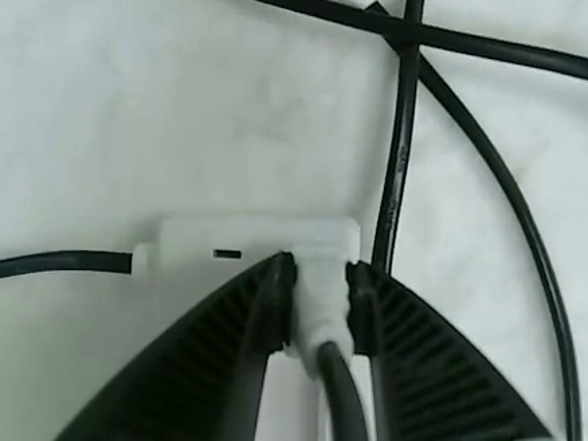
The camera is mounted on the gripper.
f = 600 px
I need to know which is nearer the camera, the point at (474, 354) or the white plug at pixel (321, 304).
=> The point at (474, 354), I think.
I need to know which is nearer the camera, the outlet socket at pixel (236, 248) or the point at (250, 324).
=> The point at (250, 324), I think.
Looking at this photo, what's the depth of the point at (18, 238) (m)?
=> That's 0.164 meters.
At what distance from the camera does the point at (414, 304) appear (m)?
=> The depth is 0.117 meters.
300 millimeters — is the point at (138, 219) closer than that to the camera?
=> yes
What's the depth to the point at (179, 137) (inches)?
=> Roughly 6.3 inches.
